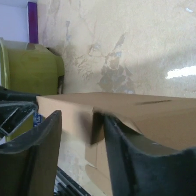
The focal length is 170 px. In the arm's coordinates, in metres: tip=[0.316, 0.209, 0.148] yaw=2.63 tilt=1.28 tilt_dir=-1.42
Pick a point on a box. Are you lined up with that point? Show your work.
Box: at (150, 112)
Going straight down, the gripper lands at: (82, 114)
Offset right in the picture ~ 0.045 m
Offset up in the picture ~ 0.004 m
Picture right, in the arm's axes = (cos(yaw), sin(yaw)) = (cos(2.63), sin(2.63)) = (-0.872, 0.490)
Picture up, in the arm's axes = (-sin(yaw), cos(yaw)) = (-0.490, -0.872)
Move = offset right * picture right + offset up * picture up = 0.045 * (-0.872, 0.490) + 0.004 * (-0.490, -0.872) = (-0.041, 0.019) m
New position = tip + move = (0.316, 0.209) + (-0.041, 0.019) = (0.275, 0.228) m
Distance to move = sqrt((-0.041)**2 + 0.019**2) = 0.045 m
Lined up (within 0.02 m)? 0.045 >= 0.02, so no
